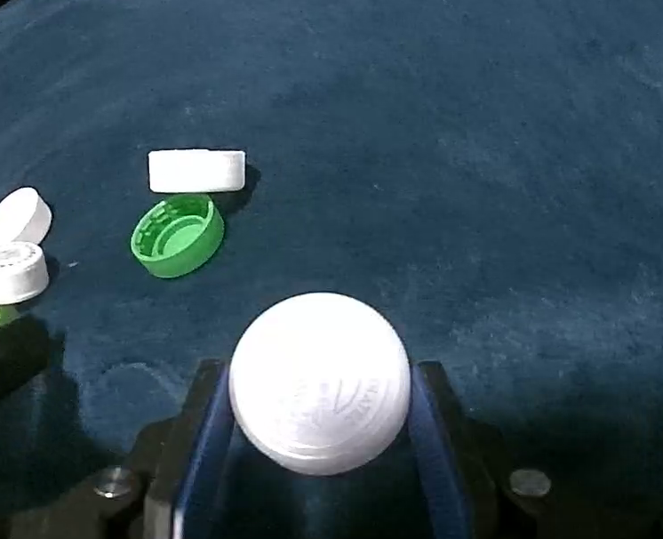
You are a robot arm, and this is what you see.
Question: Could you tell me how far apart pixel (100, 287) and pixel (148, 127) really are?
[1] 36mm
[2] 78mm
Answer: [2]

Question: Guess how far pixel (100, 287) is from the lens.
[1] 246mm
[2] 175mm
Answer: [2]

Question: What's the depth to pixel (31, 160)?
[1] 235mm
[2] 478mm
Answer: [1]

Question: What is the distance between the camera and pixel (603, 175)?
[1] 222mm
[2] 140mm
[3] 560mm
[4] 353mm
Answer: [2]

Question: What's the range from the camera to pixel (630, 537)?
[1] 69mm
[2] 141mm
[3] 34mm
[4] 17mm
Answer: [1]

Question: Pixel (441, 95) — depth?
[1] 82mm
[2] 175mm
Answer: [2]

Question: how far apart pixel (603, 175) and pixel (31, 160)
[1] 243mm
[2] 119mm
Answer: [1]

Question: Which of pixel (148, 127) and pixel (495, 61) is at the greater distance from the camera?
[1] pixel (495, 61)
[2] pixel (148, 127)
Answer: [2]

